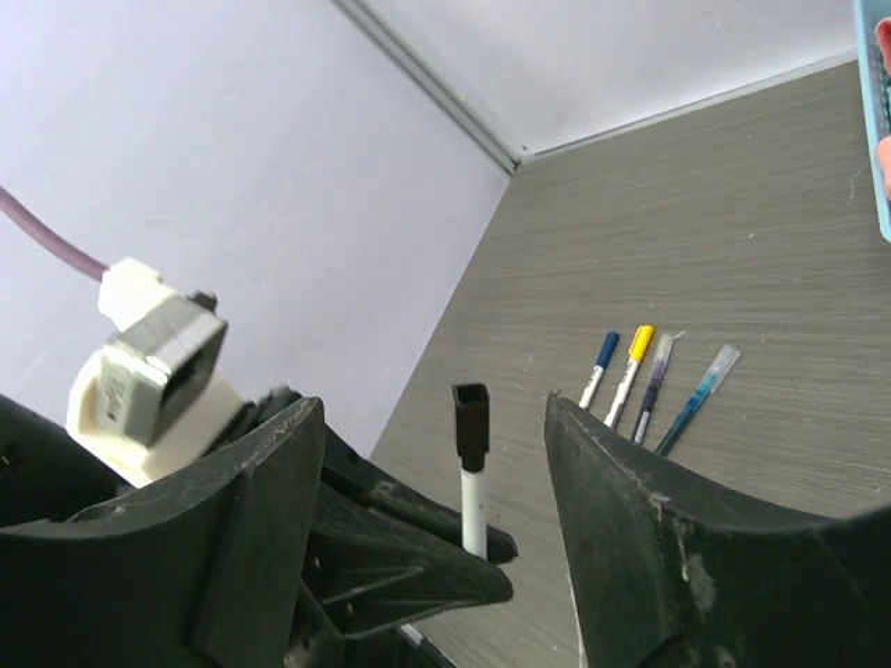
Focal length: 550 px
- How far ahead, along the approach direction, is the white pen near <645, 333> from the gripper fingers?
- 0.27 m.
- Relative to the gripper, how far over to the left or right is the white pen near <645, 333>?
- 0.21 m to the right.
